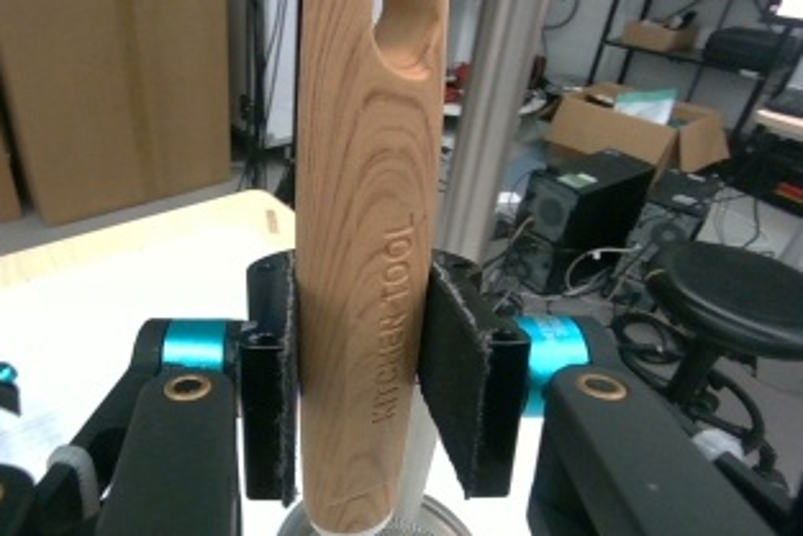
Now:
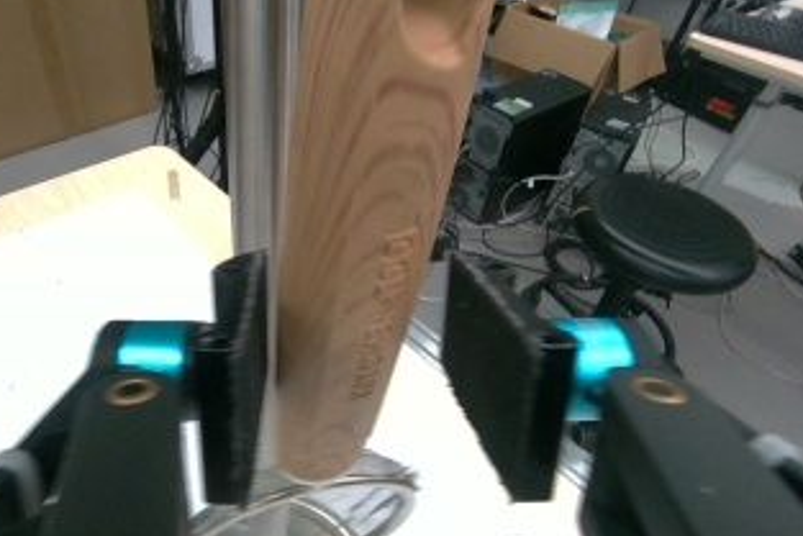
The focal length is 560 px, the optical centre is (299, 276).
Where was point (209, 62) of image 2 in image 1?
[283, 138]
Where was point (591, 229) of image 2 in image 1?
[666, 291]
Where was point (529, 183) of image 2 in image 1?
[595, 255]
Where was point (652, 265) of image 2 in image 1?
[734, 327]
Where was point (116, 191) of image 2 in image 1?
[220, 224]
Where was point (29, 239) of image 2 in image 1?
[148, 257]
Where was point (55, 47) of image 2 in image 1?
[145, 121]
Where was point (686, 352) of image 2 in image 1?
[778, 434]
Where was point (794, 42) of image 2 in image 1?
out of view
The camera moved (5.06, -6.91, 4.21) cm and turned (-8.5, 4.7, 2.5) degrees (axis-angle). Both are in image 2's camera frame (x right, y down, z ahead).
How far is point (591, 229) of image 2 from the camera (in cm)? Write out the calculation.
Same point in image 1: (666, 291)
Lens distortion: small
Corrected for the turn = (666, 291) rotated by (8.5, -4.7, -2.5) degrees = (605, 194)
Parallax in y = 194 - 229 = -35 px
Pixels from centre = 194 - 276 = -82 px
Depth = (focal length * move down - pixels from centre * move ahead) / parallax = (560 * (-6.91) - (-82) * 4.21) / (-35) = (-3869.6 - (-345.22)) / (-35) = -3524.38 / (-35) = 100.7 cm
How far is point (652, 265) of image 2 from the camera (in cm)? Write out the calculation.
Same point in image 1: (734, 327)
Lens distortion: small
Corrected for the turn = (734, 327) rotated by (8.5, -4.7, -2.5) degrees = (665, 226)
Parallax in y = 226 - 265 = -39 px
Pixels from centre = 226 - 276 = -50 px
Depth = (focal length * move down - pixels from centre * move ahead) / parallax = (560 * (-6.91) - (-50) * 4.21) / (-39) = (-3869.6 - (-210.5)) / (-39) = -3659.1 / (-39) = 93.8 cm
